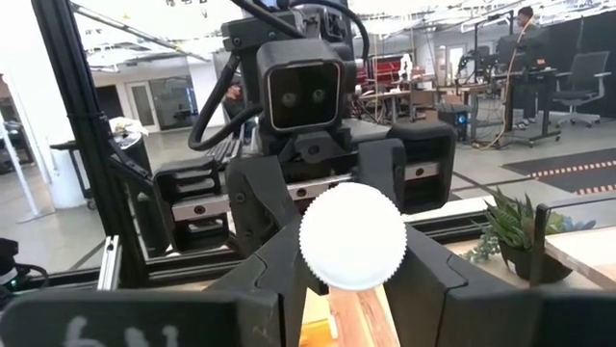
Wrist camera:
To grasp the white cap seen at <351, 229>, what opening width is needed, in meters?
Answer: ~0.027 m
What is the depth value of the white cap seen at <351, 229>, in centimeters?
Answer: ~7.6 cm
